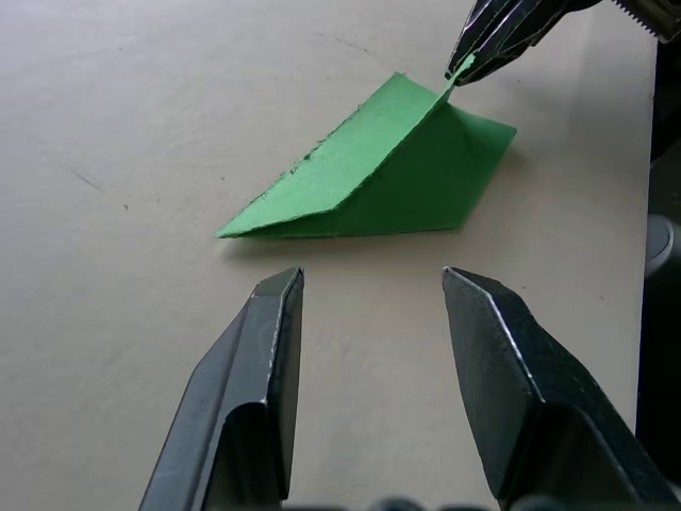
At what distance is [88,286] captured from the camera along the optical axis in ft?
0.423

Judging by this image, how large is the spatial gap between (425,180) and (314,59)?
0.097 m

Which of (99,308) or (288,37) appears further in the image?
(288,37)

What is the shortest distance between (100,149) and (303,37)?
0.129m

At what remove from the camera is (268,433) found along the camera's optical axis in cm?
6.1

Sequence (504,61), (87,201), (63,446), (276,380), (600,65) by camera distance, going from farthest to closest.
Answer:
(600,65) > (504,61) > (87,201) > (63,446) > (276,380)

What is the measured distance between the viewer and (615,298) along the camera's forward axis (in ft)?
0.545

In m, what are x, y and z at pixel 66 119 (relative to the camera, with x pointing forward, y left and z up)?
(0.164, 0.109, 0.053)

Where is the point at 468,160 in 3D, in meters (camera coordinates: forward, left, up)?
(0.198, -0.061, 0.044)

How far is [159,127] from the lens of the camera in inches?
6.82

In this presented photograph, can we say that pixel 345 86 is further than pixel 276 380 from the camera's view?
Yes

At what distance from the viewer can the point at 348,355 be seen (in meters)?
0.135

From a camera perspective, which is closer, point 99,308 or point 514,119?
point 99,308

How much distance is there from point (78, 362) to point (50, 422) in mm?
16

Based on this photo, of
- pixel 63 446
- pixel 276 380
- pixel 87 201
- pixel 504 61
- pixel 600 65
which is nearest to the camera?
pixel 276 380

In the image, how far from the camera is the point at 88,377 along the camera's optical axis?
0.114m

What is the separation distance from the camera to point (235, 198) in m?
0.163

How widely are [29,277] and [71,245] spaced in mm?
15

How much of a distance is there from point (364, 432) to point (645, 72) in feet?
0.976

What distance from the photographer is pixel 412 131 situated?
18.9cm

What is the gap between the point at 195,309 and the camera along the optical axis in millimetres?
133

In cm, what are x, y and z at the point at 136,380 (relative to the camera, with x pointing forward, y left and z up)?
(11.7, 5.7, -3.5)

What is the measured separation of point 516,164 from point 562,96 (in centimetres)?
7.1
